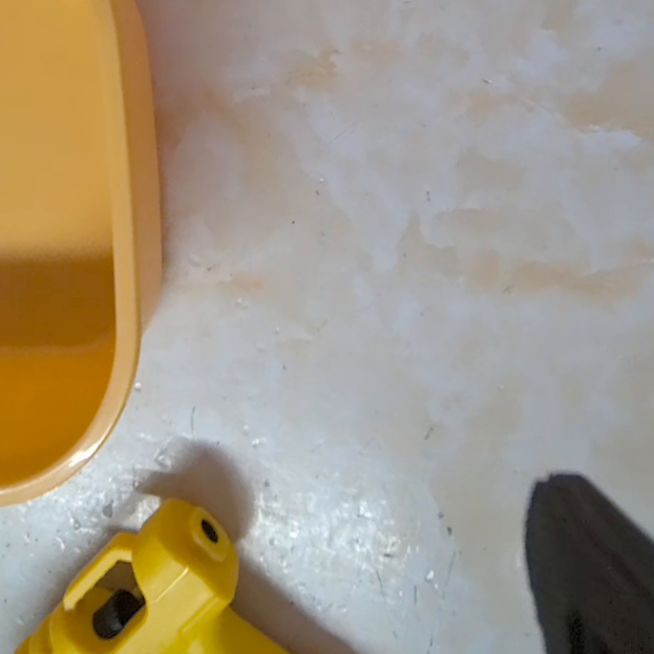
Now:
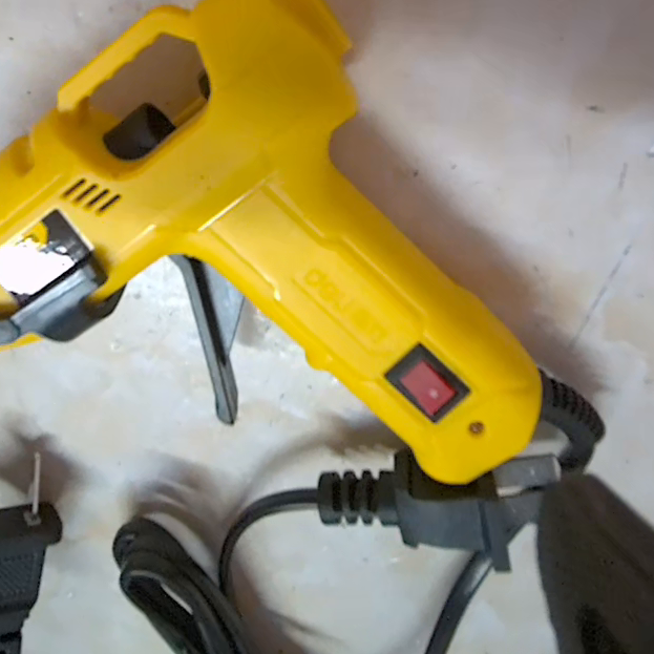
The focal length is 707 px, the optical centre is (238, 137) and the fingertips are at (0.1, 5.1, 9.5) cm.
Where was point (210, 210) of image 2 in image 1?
out of view
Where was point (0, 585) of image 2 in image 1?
out of view
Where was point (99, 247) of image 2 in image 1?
out of view
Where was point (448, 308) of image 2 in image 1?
out of view
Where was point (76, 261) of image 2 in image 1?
out of view
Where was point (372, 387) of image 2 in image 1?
out of view
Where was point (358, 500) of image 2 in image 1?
out of view
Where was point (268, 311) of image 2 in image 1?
out of view
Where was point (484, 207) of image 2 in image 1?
[337, 620]
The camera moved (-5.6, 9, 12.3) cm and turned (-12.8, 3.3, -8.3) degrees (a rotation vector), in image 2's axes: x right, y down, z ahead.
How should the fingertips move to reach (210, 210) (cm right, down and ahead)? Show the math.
Same point in image 1: out of view, so can't triangulate
Depth ≈ 14.7 cm
Right of the camera = (x - centre x) × depth / focal length = (210 - 238) × 14.7 / 707 = -0.6 cm
Down from the camera = (y - centre y) × depth / focal length = (210 - 137) × 14.7 / 707 = 1.5 cm
From the fingertips = (right, down, depth) - fingertips = (-0.6, 1.5, 14.7) - (0.1, 5.1, 9.5) = (-0.7, -3.6, 5.2) cm
Would closing now pinch that exact spot? no
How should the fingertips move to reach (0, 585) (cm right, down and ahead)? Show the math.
Same point in image 1: out of view, so can't triangulate
Depth ≈ 18.7 cm
Right of the camera ≈ -6.3 cm
Down from the camera ≈ 11.1 cm
From the fingertips = (right, down, depth) - fingertips = (-6.3, 11.1, 18.7) - (0.1, 5.1, 9.5) = (-6.4, 6.0, 9.2) cm
Would closing now pinch that exact spot? no
